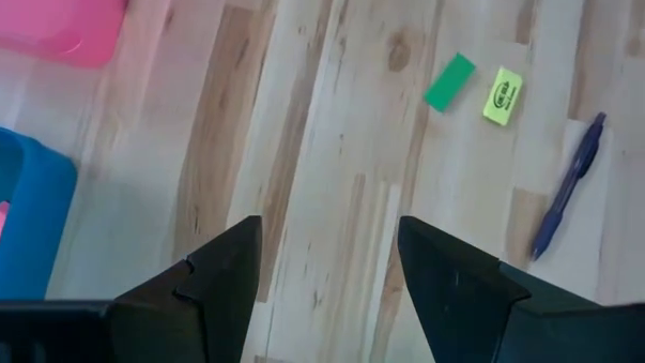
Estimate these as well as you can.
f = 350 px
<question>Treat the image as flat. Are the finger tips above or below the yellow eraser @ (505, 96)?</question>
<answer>below</answer>
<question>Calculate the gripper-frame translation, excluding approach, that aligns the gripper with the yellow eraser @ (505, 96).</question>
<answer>right 160 mm, then up 16 mm</answer>
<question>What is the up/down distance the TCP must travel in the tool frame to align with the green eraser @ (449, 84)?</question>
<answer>up 27 mm</answer>
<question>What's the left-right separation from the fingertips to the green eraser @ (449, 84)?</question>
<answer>right 112 mm</answer>
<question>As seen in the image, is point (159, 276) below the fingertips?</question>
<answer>yes</answer>
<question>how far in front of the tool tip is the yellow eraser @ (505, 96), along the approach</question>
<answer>approximately 203 mm</answer>
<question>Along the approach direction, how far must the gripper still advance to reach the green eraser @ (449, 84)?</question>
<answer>approximately 206 mm</answer>
